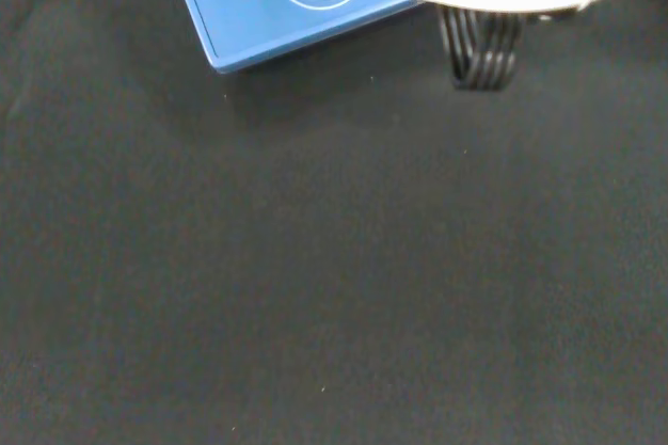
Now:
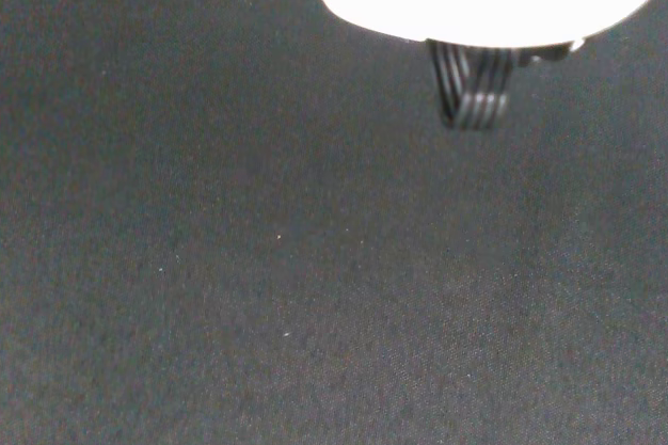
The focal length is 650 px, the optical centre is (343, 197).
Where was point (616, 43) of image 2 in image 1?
[559, 200]
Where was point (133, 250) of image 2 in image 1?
[206, 416]
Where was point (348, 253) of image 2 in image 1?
[376, 397]
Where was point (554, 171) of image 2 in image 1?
[532, 306]
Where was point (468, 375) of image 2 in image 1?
out of view
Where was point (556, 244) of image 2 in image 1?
[547, 367]
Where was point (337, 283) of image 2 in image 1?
[370, 424]
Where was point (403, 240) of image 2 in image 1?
[419, 380]
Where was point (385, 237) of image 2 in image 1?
[404, 379]
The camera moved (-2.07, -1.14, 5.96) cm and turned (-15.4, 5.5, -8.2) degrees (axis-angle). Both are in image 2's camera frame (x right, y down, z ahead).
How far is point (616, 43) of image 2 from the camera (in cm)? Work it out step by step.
Match in image 1: (559, 200)
Lens distortion: small
Corrected for the turn = (559, 200) rotated by (15.4, -5.5, 8.2) degrees = (507, 51)
Shift in x = 507 - 616 = -109 px
Pixels from centre = 507 - 343 = 164 px
Depth = (focal length * move right - pixels from centre * move ahead) / shift = (650 * (-2.07) - 164 * 5.96) / (-109) = (-1345.5 - 977.44) / (-109) = -2322.94 / (-109) = 21.3 cm
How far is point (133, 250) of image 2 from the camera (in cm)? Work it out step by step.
Match in image 1: (206, 416)
Lens distortion: small
Corrected for the turn = (206, 416) rotated by (15.4, -5.5, 8.2) degrees = (130, 212)
Shift in y = 212 - 250 = -38 px
Pixels from centre = 212 - 197 = 15 px
Depth = (focal length * move down - pixels from centre * move ahead) / shift = (650 * (-1.14) - 15 * 5.96) / (-38) = (-741 - 89.4) / (-38) = -830.4 / (-38) = 21.9 cm
